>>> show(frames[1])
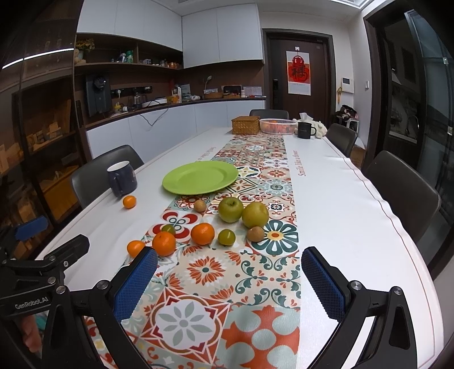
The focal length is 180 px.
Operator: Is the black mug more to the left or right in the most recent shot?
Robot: left
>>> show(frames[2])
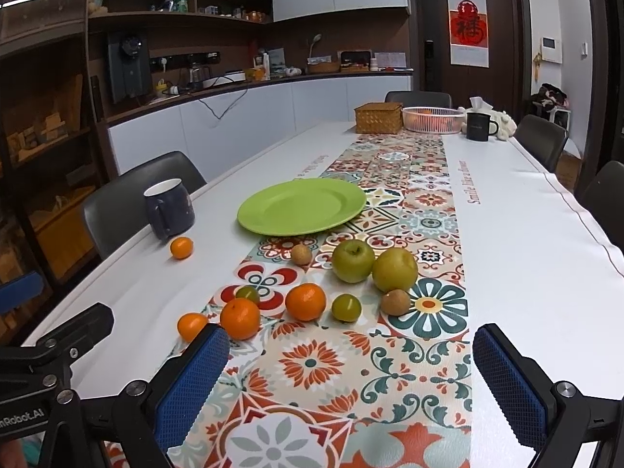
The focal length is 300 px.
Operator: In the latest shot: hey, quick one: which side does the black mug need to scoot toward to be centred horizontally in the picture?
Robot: right
